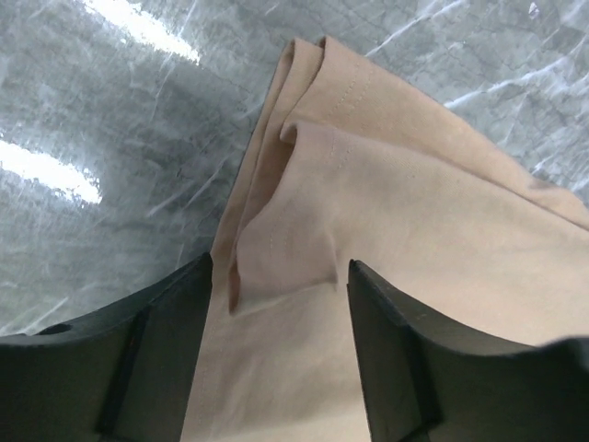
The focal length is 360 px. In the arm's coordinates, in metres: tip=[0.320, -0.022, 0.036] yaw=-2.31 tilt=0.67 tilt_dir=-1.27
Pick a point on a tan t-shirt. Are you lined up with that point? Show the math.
Tan t-shirt: at (414, 231)
Spot straight below the gripper: (277, 264)
Error right in the image ≈ 0.074 m
Error up in the image ≈ 0.004 m
Image right, in the arm's axes = (cos(yaw), sin(yaw)) = (cos(-2.31), sin(-2.31)) = (-0.674, -0.739)
Image up, in the arm's axes = (-sin(yaw), cos(yaw)) = (0.739, -0.674)
Move = error right × image right + error up × image up = 0.074 × (-0.674, -0.739) + 0.004 × (0.739, -0.674) = (-0.047, -0.057) m
New position = tip + move = (0.320, -0.022) + (-0.047, -0.057) = (0.273, -0.079) m
Distance to move = √((-0.047)² + (-0.057)²) = 0.074 m
Lined up (within 0.02 m)? 0.074 ≥ 0.02, so no
